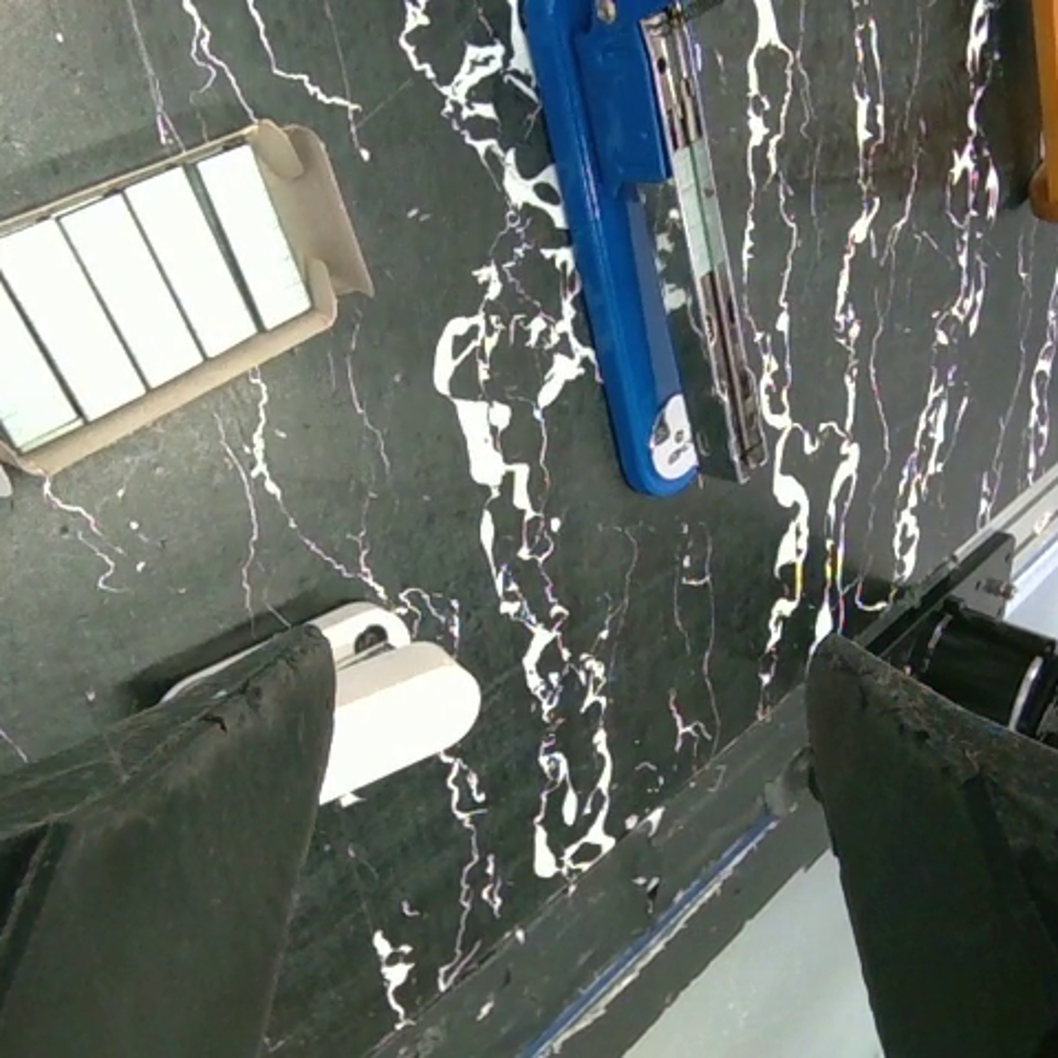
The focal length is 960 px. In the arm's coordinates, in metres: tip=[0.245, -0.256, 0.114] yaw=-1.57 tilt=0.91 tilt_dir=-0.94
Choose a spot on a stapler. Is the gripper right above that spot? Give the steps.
Stapler: at (616, 45)
Going straight down, the gripper lands at: (246, 497)
Offset right in the image ≈ 0.097 m
Offset up in the image ≈ 0.096 m
Image right, in the arm's axes = (cos(yaw), sin(yaw)) = (cos(-1.57), sin(-1.57)) = (0.001, -1.000)
Image up, in the arm's axes = (-sin(yaw), cos(yaw)) = (1.000, 0.001)
Move = offset right * image right + offset up * image up = 0.097 * (0.001, -1.000) + 0.096 * (1.000, 0.001) = (0.096, -0.097) m
Target = tip + move = (0.245, -0.256) + (0.096, -0.097) = (0.341, -0.353) m
Length of the move = sqrt(0.096^2 + (-0.097)^2) = 0.136 m
Lined up (within 0.02 m)? 0.136 >= 0.02, so no
